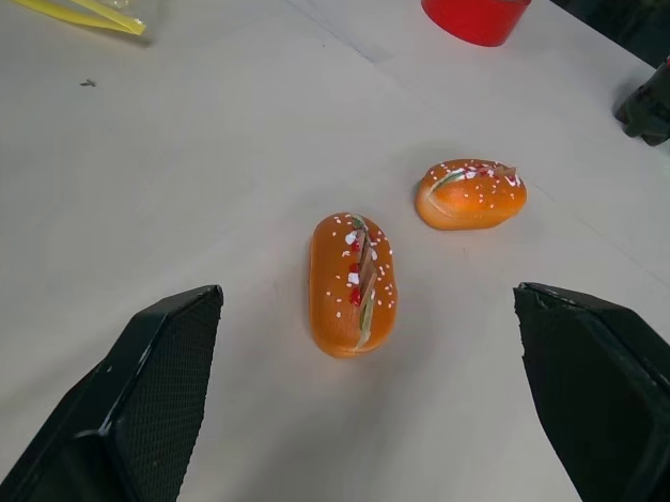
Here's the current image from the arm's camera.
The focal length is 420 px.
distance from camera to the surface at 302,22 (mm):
396
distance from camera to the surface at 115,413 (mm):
57
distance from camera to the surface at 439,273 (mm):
266
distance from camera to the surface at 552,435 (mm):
81
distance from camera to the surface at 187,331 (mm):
79
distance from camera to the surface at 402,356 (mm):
224
